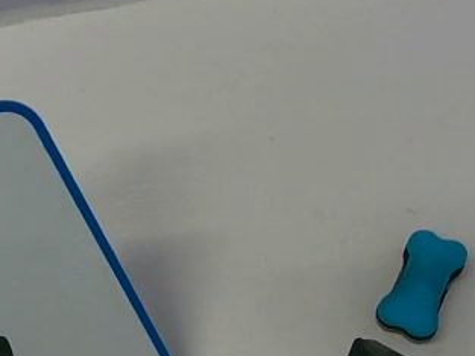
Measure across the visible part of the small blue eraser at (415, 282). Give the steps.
Physical size ~ 3.2 cm
Edges: (397, 274), (444, 295)
Size in the image = sqrt((444 - 397)**2 + (295 - 274)**2) = 51 px
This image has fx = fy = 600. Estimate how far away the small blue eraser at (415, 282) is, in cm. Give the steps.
Depth = focal length * physical size / size in the image = 600 * 3.2 / 51 = 37.6 cm
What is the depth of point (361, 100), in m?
0.47
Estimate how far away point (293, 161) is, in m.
0.47
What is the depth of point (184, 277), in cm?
45.1
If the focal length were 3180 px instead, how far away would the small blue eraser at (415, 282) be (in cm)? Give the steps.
Depth = focal length * physical size / size in the image = 3180 * 3.2 / 51 = 199.5 cm
